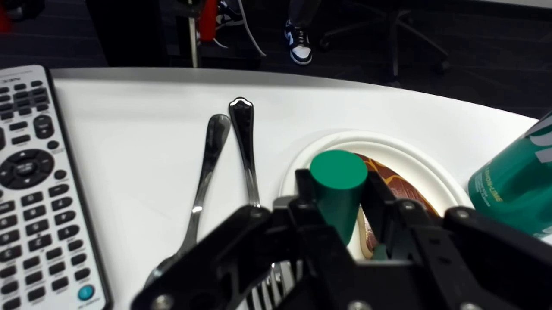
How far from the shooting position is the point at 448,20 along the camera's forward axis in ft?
6.858

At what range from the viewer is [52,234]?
0.173m

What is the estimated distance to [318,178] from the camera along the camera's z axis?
157 mm

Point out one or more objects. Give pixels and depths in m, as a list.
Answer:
- remote (32, 185): 0.187 m
- plate (444, 183): 0.254 m

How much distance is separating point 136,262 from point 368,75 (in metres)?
1.568

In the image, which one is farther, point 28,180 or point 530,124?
point 530,124

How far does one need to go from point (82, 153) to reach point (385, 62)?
1683mm

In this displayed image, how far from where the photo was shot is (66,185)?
0.190 m

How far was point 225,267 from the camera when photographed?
0.094m

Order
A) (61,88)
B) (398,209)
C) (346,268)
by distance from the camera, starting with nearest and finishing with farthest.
(346,268) < (398,209) < (61,88)

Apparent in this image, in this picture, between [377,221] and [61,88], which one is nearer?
[377,221]

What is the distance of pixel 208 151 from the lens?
0.245 metres

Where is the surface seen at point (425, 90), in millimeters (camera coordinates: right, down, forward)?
(745, -335, 1605)

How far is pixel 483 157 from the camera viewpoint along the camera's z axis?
0.292m

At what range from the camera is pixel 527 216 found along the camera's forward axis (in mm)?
221

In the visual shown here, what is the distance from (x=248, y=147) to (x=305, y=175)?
10.4cm

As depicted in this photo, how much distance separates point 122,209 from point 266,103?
147 mm

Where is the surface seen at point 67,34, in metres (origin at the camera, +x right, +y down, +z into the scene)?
(-0.936, -0.541, 1.405)
